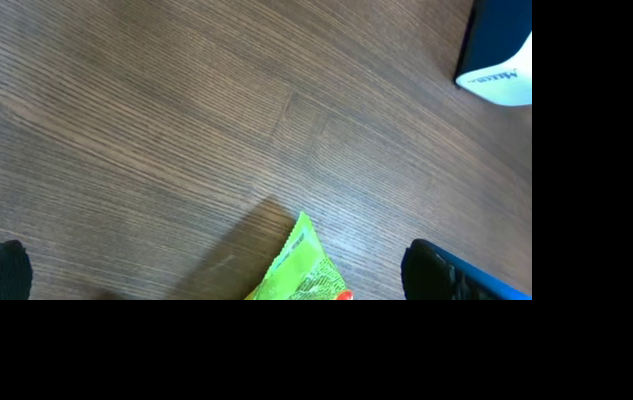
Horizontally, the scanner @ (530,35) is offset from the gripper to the right.
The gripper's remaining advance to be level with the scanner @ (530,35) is 21.7 centimeters.
